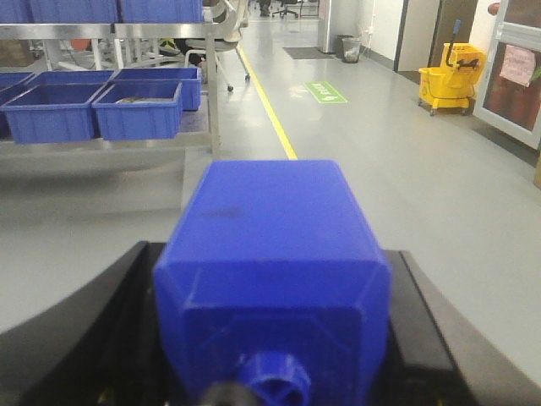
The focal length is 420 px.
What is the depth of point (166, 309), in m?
0.076
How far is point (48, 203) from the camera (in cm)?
212.9
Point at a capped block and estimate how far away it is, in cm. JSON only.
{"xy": [270, 229], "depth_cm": 8.9}
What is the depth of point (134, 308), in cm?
9.1
